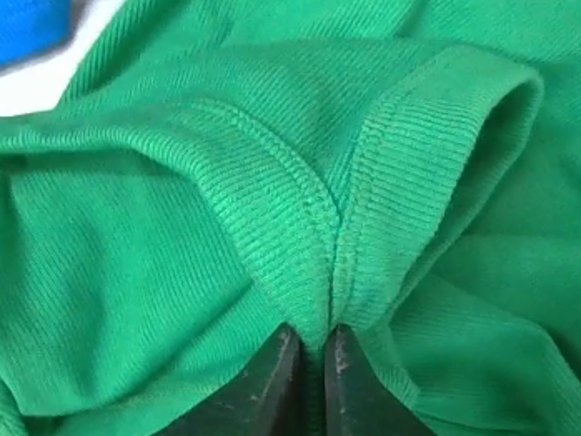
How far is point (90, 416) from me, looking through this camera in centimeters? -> 19.6
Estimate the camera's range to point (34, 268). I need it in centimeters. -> 18.7
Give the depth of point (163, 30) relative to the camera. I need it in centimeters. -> 21.2
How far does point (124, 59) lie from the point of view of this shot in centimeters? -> 21.2
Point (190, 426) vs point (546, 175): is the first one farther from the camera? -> no
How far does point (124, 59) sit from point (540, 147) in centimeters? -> 13.6
